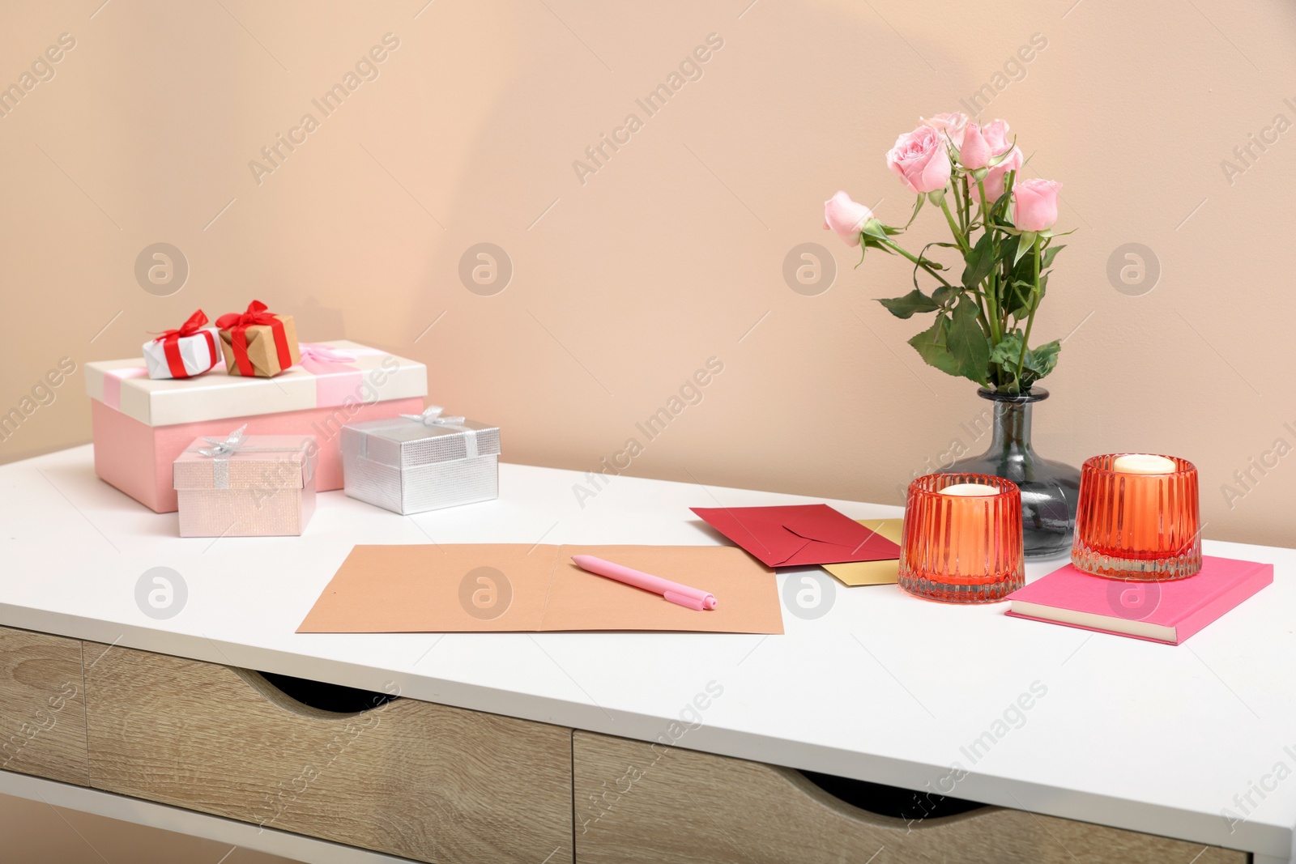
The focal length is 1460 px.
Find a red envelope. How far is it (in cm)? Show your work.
Pixel: (796, 535)
Endpoints: (692, 509), (897, 551)
Size in the image = √((897 - 692)² + (551 - 509)²) = 209 px
True size ≈ 14.3 cm
Depth = focal length · true size / size in the image = 1460 · 14.3 / 209 = 99.9 cm
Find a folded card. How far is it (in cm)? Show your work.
Pixel: (538, 589)
Endpoints: (324, 589), (775, 589)
Size in the image = 775 - 324 = 451 px
True size ≈ 27.8 cm
Depth = focal length · true size / size in the image = 1460 · 27.8 / 451 = 90.0 cm
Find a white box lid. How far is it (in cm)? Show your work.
Pixel: (257, 394)
Endpoints: (91, 397), (425, 373)
Size in the image = √((425 - 91)² + (397 - 373)²) = 335 px
True size ≈ 25.2 cm
Depth = focal length · true size / size in the image = 1460 · 25.2 / 335 = 109.8 cm
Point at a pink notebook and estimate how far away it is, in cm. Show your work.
Pixel: (1142, 600)
Endpoints: (1008, 613), (1272, 579)
Size in the image = √((1272 - 1008)² + (613 - 579)²) = 266 px
True size ≈ 15.7 cm
Depth = focal length · true size / size in the image = 1460 · 15.7 / 266 = 86.2 cm
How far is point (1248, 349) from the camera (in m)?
1.011
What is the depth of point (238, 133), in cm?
131.9
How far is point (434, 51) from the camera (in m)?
1.223
